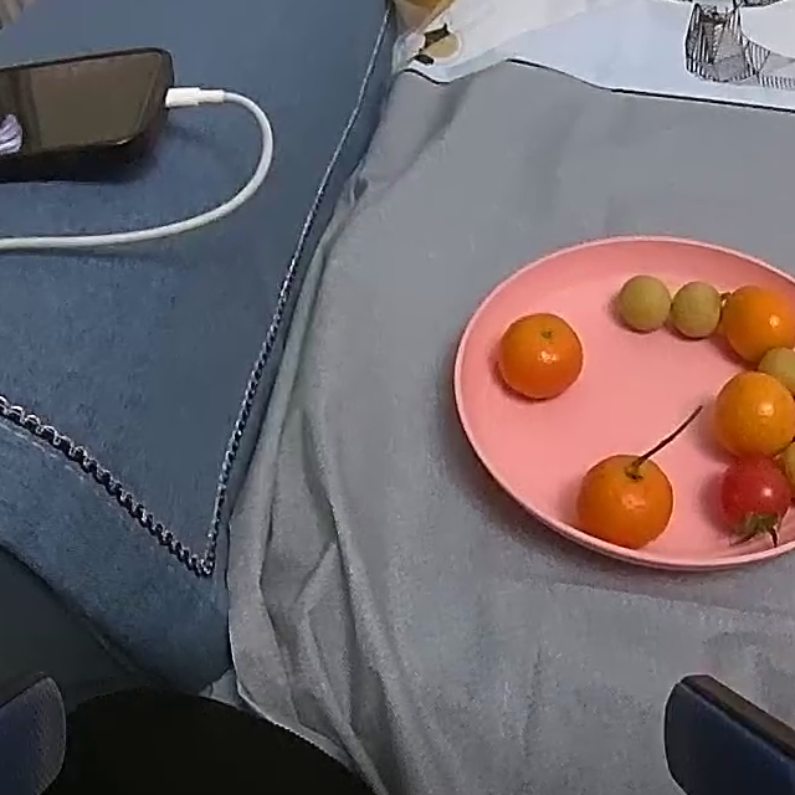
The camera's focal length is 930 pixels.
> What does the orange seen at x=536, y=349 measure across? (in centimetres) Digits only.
4
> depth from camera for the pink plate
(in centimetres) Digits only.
42
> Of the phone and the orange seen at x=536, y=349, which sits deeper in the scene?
orange
